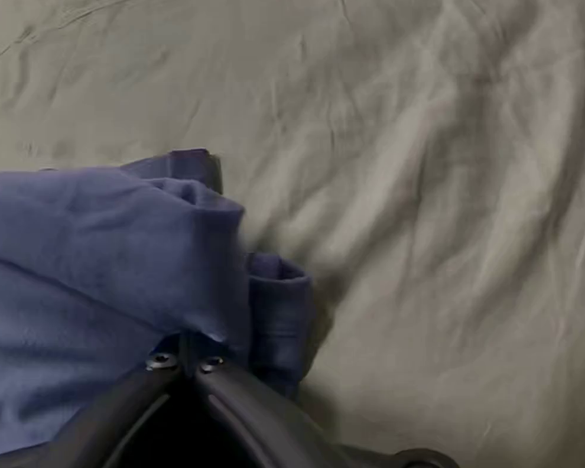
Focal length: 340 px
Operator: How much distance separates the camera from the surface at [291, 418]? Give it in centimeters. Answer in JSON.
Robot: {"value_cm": 7.0}
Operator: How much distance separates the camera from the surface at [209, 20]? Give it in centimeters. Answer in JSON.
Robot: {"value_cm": 16.2}
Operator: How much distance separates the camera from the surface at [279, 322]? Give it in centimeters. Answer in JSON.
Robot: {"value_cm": 10.0}
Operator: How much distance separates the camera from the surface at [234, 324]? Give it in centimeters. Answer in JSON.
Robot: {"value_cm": 9.6}
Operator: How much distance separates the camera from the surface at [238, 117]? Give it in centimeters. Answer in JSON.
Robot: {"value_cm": 13.5}
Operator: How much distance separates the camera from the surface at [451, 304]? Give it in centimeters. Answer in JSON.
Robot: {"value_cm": 10.1}
